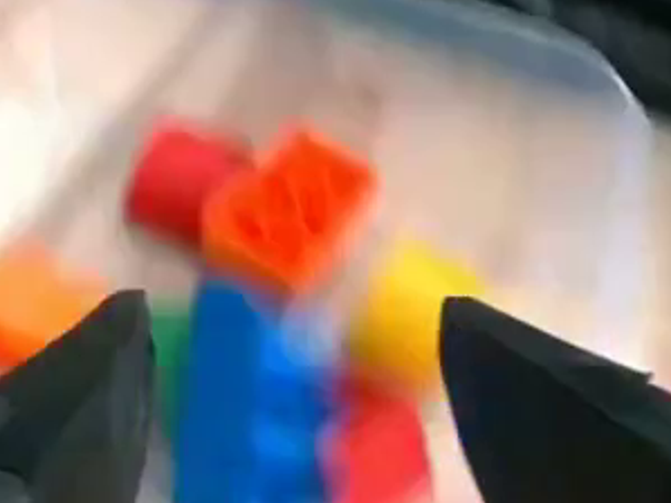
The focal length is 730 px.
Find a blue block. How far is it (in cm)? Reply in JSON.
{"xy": [256, 396], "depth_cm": 16.2}
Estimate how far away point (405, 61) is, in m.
0.291
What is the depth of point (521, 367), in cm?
8.1
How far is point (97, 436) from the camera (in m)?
0.078
